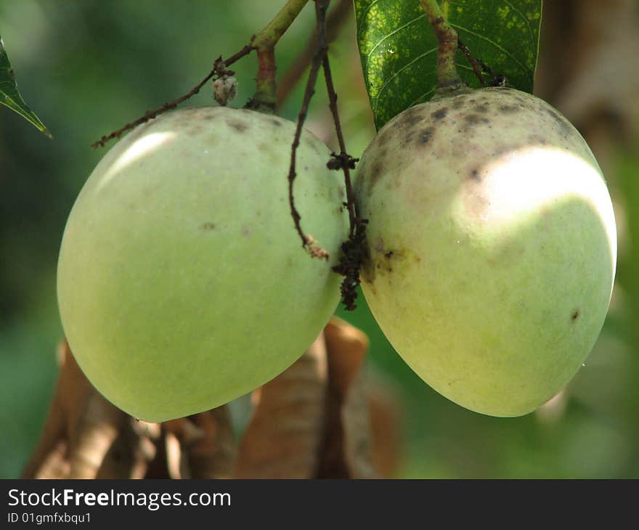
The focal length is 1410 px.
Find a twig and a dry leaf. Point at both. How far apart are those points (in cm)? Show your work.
Twig: pixel (355, 222), depth ≈ 40.8 cm
Dry leaf: pixel (287, 421), depth ≈ 53.8 cm
Gap in the image plane ≈ 7.5 cm
Depth gap = 53.8 − 40.8 = 13.0 cm
Total distance = √(gap in the image plane² + depth gap²) = √(7.5² + 13.0²) = 15.0 cm
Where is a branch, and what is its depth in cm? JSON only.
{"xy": [176, 102], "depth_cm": 42.6}
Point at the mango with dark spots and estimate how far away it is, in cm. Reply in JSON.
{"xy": [488, 247], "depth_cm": 39.5}
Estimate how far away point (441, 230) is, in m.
0.399
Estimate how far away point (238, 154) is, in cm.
40.0
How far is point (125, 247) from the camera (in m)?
0.391
